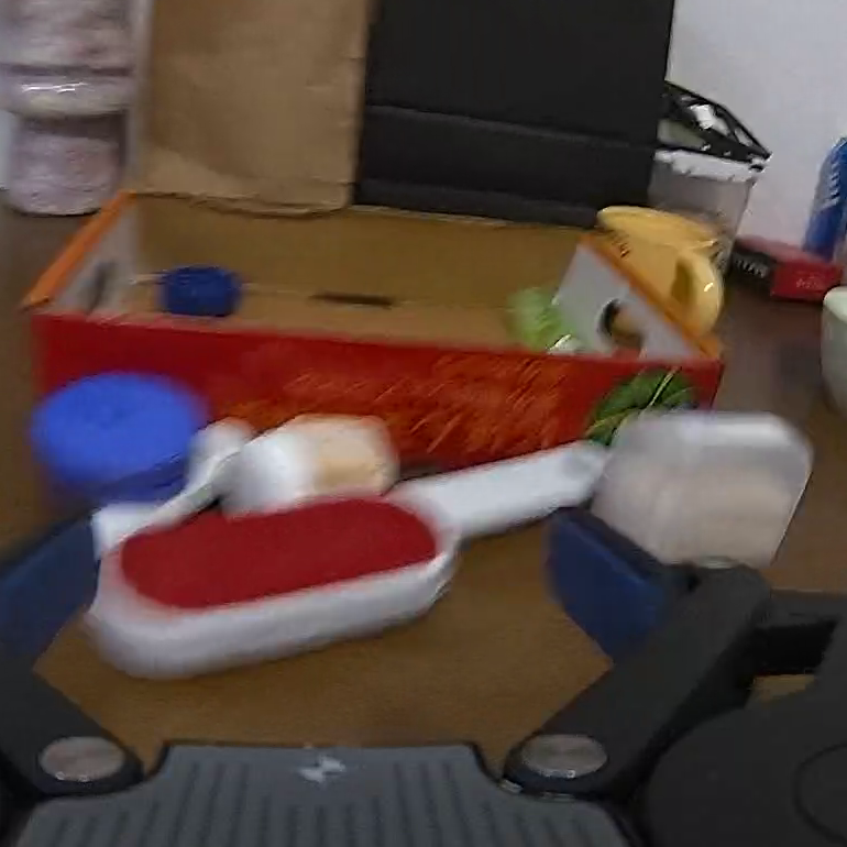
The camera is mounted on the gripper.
Prompt: If the camera rolled a half turn around its lens axis, which side of the image would the blue lid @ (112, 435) be on, left or right?
Response: right

Prompt: For the brown paper bag @ (260, 22) to be deleted by the crop, which half of the frame should be trimmed off, right or left?
Response: left

Prompt: The blue lid would linger in the frame longest under a pan in which direction, left or right?
Response: left

